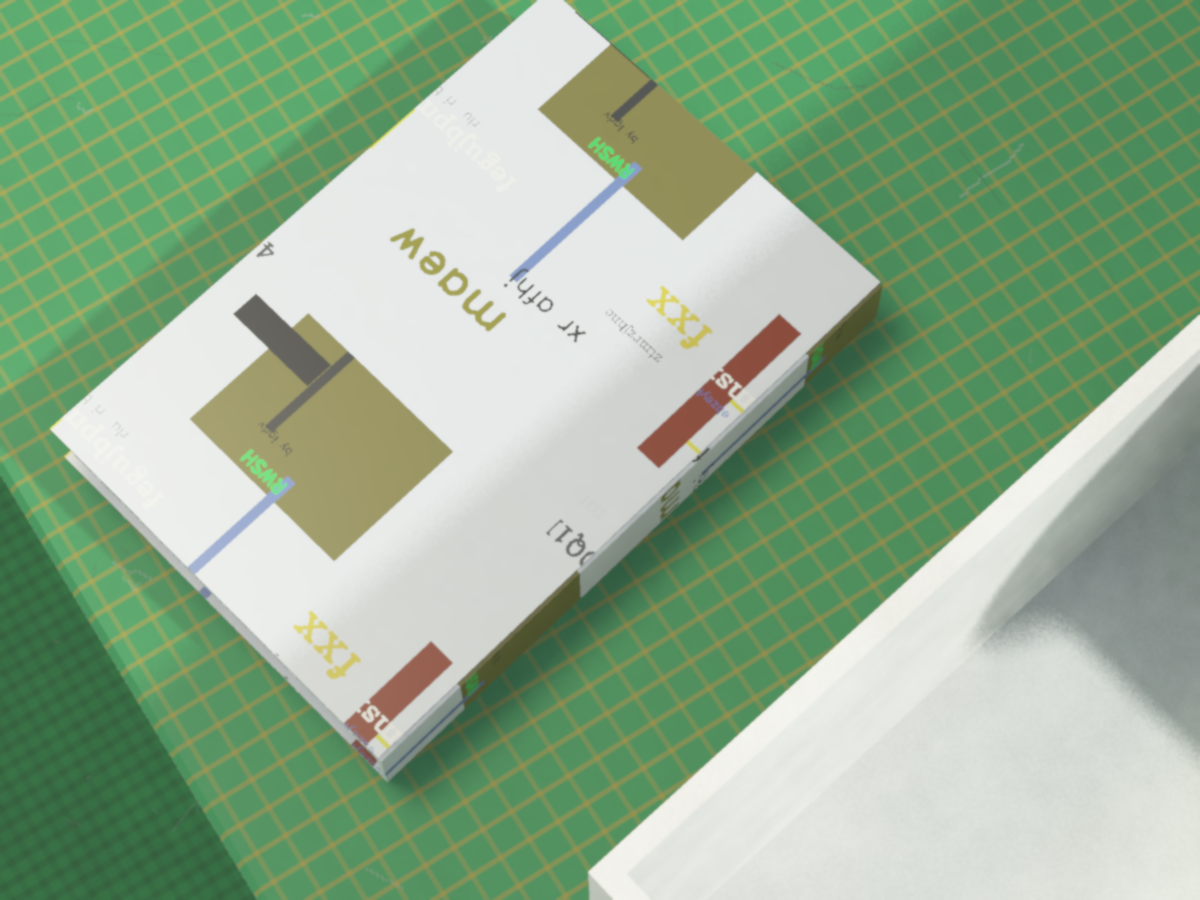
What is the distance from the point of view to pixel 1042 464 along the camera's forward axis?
2.058ft

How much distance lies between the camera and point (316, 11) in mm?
803

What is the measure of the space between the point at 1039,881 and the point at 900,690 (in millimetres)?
66

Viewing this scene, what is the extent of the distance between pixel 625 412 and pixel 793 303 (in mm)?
53

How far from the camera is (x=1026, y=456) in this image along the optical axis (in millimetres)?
756

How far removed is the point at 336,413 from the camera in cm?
73.8

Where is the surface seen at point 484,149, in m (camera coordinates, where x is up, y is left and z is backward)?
(0.079, 0.030, -0.764)

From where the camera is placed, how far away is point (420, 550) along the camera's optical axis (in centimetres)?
72.5

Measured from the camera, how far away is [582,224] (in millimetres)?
756

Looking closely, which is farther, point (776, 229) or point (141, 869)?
point (141, 869)

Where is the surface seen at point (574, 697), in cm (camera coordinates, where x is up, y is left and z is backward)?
(-6.3, 0.6, -73.4)

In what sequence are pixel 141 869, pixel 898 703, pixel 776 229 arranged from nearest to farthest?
1. pixel 898 703
2. pixel 776 229
3. pixel 141 869

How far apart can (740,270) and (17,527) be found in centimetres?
102.9

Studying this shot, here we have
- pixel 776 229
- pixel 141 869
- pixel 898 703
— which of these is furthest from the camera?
pixel 141 869

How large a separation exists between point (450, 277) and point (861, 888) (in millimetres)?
188

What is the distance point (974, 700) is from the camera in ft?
2.40

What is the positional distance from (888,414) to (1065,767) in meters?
0.10

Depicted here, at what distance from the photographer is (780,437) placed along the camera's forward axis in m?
0.76

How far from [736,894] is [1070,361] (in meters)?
0.17

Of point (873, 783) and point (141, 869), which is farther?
point (141, 869)

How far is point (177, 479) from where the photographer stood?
0.73m

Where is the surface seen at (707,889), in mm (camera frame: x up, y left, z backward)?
(-106, -26, -701)

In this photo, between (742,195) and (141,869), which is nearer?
(742,195)
